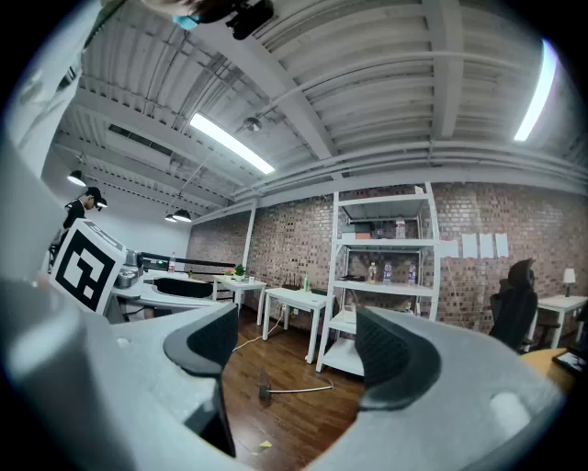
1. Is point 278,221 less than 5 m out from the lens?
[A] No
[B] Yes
B
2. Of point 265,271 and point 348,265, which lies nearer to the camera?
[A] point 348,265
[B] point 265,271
A
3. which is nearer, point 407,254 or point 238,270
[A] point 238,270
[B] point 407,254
B
